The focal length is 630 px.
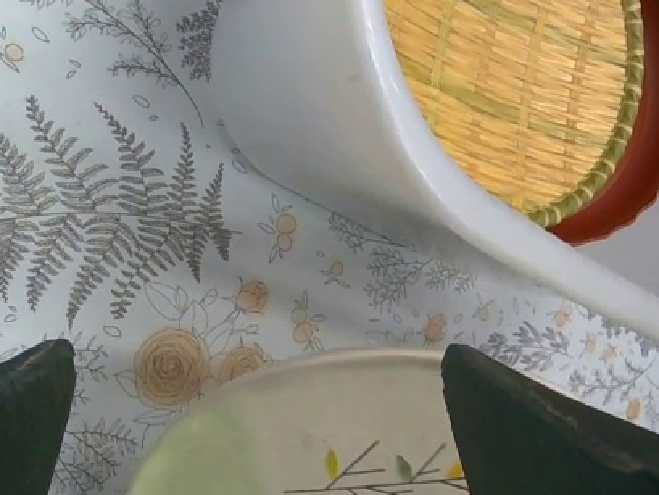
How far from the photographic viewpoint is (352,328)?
373mm

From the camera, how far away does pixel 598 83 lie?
13.19 inches

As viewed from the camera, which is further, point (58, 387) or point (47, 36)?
point (47, 36)

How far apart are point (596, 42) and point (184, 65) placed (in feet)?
0.674

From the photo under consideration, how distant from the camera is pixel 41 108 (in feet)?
0.872

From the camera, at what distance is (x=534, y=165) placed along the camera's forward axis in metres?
0.315

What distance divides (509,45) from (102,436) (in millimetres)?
266

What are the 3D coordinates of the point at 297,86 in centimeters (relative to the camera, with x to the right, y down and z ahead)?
(-1.2, -5.6, 22.5)

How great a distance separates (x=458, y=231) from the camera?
8.33 inches

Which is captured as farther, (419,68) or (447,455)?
(419,68)

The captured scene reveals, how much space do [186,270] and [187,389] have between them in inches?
2.36

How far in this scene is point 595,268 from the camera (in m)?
0.251

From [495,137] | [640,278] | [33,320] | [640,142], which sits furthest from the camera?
[640,278]

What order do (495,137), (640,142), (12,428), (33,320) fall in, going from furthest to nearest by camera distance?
(640,142) → (495,137) → (33,320) → (12,428)

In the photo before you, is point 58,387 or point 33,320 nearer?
point 58,387

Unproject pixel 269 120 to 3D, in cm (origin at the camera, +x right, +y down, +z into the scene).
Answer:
(-2.5, -5.2, 26.3)

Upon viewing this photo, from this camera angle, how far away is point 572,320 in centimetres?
50.9

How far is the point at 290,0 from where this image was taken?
0.749 ft

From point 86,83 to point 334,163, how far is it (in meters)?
0.122

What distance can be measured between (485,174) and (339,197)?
6.8cm

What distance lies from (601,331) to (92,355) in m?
0.416

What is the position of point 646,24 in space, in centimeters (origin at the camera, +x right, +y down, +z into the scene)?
(16.3, -11.4, 34.9)

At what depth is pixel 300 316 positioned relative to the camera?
1.150 ft
